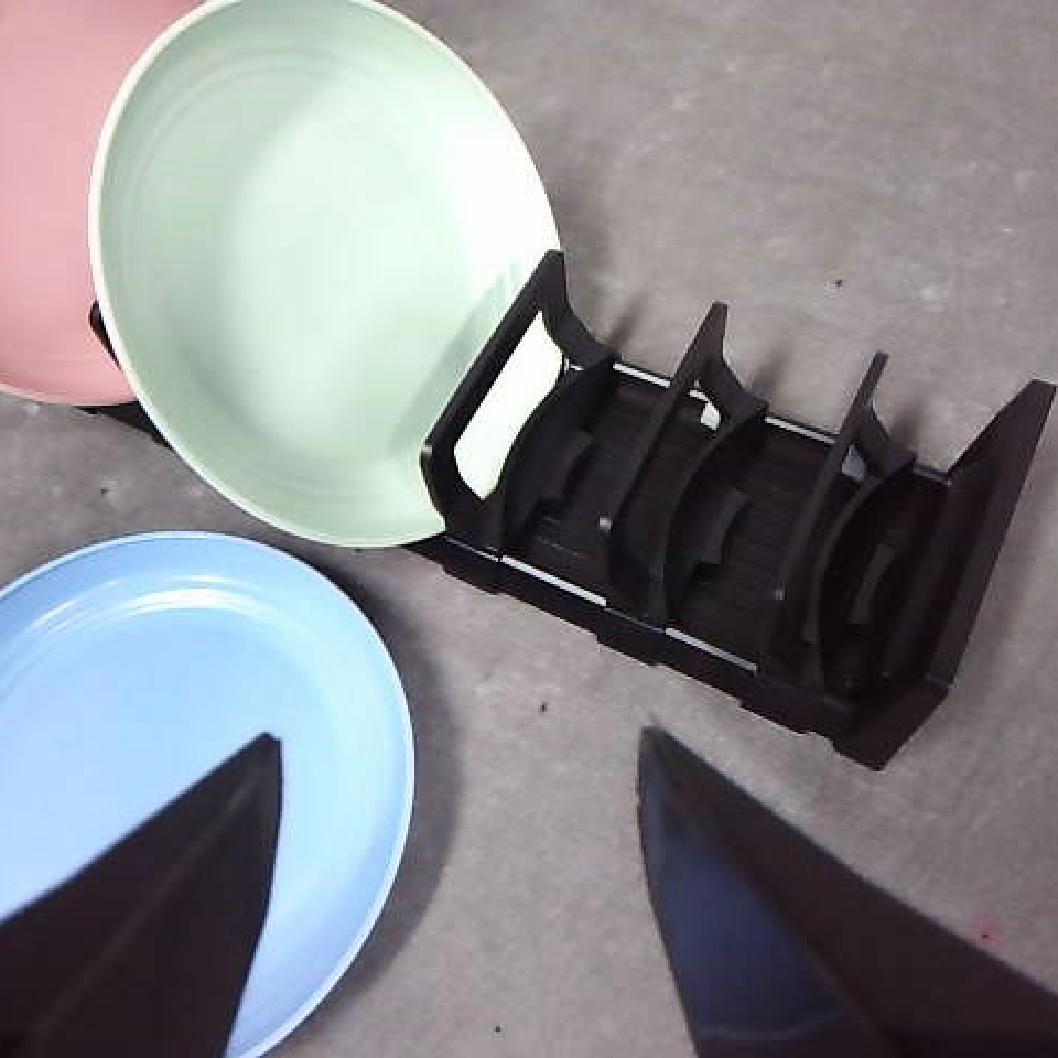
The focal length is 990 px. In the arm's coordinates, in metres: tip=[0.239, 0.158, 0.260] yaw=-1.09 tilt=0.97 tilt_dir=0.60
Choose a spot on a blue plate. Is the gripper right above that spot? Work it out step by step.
Blue plate: pixel (131, 662)
Spot straight below the gripper: (573, 1024)
Error right in the picture ≈ -0.163 m
Error up in the picture ≈ 0.127 m
Picture right, in the arm's axes = (cos(yaw), sin(yaw)) = (cos(-1.09), sin(-1.09)) = (0.462, -0.887)
Picture up, in the arm's axes = (-sin(yaw), cos(yaw)) = (0.887, 0.462)
Move = error right × picture right + error up × picture up = -0.163 × (0.462, -0.887) + 0.127 × (0.887, 0.462) = (0.037, 0.203) m
Target = tip + move = (0.239, 0.158) + (0.037, 0.203) = (0.276, 0.361) m
Distance to move = √(0.037² + 0.203²) = 0.206 m
Lined up (within 0.02 m)? 0.206 ≥ 0.02, so no
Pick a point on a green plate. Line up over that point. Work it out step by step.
Green plate: pixel (320, 219)
Spot straight below the gripper: (573, 1024)
Error right in the picture ≈ -0.074 m
Error up in the picture ≈ 0.265 m
Picture right, in the arm's axes = (cos(yaw), sin(yaw)) = (cos(-1.09), sin(-1.09)) = (0.462, -0.887)
Picture up, in the arm's axes = (-sin(yaw), cos(yaw)) = (0.887, 0.462)
Move = error right × picture right + error up × picture up = -0.074 × (0.462, -0.887) + 0.265 × (0.887, 0.462) = (0.201, 0.188) m
Target = tip + move = (0.239, 0.158) + (0.201, 0.188) = (0.440, 0.346) m
Distance to move = √(0.201² + 0.188²) = 0.275 m
Lined up to begin with (within 0.02 m)? 0.275 ≥ 0.02, so no
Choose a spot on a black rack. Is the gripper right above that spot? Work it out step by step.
Black rack: pixel (737, 541)
Spot straight below the gripper: (573, 1024)
Error right in the picture ≈ 0.074 m
Error up in the picture ≈ 0.166 m
Picture right, in the arm's axes = (cos(yaw), sin(yaw)) = (cos(-1.09), sin(-1.09)) = (0.462, -0.887)
Picture up, in the arm's axes = (-sin(yaw), cos(yaw)) = (0.887, 0.462)
Move = error right × picture right + error up × picture up = 0.074 × (0.462, -0.887) + 0.166 × (0.887, 0.462) = (0.181, 0.011) m
Target = tip + move = (0.239, 0.158) + (0.181, 0.011) = (0.420, 0.169) m
Distance to move = √(0.181² + 0.011²) = 0.181 m
Lined up (within 0.02 m)? 0.181 ≥ 0.02, so no
